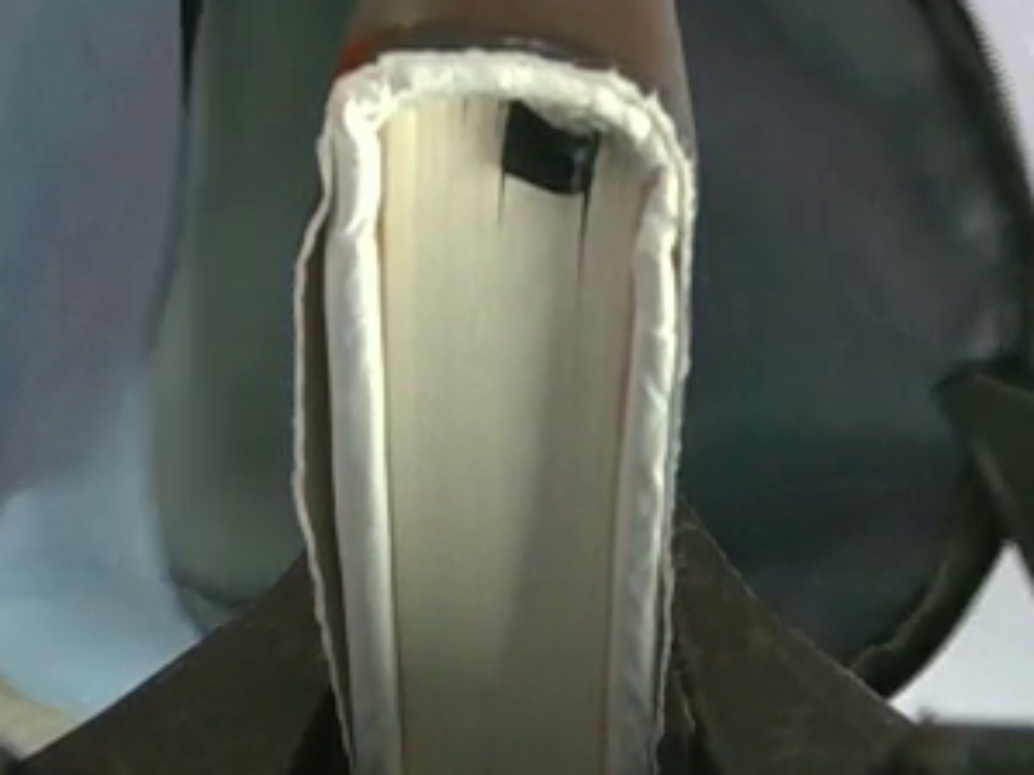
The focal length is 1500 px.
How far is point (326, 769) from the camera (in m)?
0.086
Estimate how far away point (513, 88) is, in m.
0.073
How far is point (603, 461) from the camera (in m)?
0.080
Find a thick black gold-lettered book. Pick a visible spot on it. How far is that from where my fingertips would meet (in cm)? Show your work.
Where the fingertips would meet: pixel (506, 480), depth ≈ 14.9 cm
Thick black gold-lettered book: pixel (503, 323), depth ≈ 7.8 cm
Ahead = object depth - fingertip depth = 7.8 - 14.9 = -7.1 cm
Right of the fingertips ≈ 0.1 cm
Down from the fingertips ≈ -1.7 cm
Distance = sqrt(ahead^2 + right^2 + down^2) = sqrt((-7.1)^2 + 0.1^2 + (-1.7)^2) = 7.3 cm
